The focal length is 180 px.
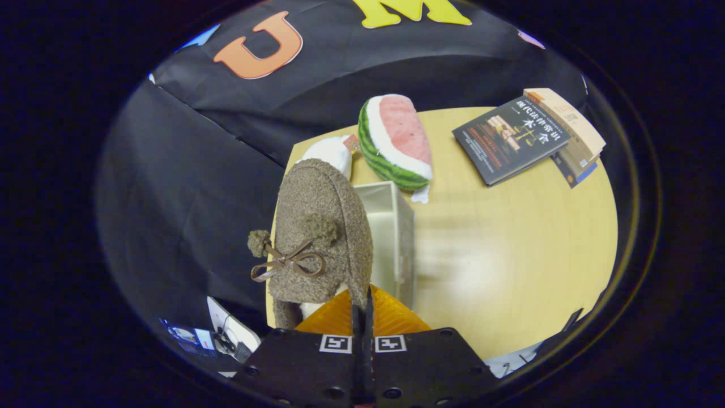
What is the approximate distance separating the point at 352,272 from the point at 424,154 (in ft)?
0.977

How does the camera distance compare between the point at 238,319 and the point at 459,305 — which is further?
the point at 238,319

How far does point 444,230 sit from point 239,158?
0.918m

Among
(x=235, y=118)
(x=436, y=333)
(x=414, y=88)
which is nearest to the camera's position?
(x=436, y=333)

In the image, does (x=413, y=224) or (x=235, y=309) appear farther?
(x=235, y=309)

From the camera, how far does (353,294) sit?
0.112 meters

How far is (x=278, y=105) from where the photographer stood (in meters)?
0.525

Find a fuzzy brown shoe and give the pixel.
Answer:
(320, 226)

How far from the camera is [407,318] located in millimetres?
88

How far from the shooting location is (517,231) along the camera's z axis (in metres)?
0.280

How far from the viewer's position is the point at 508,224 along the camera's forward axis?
295 mm

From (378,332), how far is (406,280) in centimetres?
18.9

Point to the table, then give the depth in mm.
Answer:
[510, 255], 269 mm

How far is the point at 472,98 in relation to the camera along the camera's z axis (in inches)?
18.16

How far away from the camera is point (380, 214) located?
1.314ft

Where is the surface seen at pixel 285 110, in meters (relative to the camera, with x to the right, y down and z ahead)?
(-0.318, -0.429, 0.553)

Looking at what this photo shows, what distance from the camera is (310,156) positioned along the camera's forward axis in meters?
0.415

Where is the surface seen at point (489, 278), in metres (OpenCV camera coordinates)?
(0.238, 0.159, 0.270)

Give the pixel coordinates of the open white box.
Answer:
(390, 238)

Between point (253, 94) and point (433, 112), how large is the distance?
65.7 centimetres
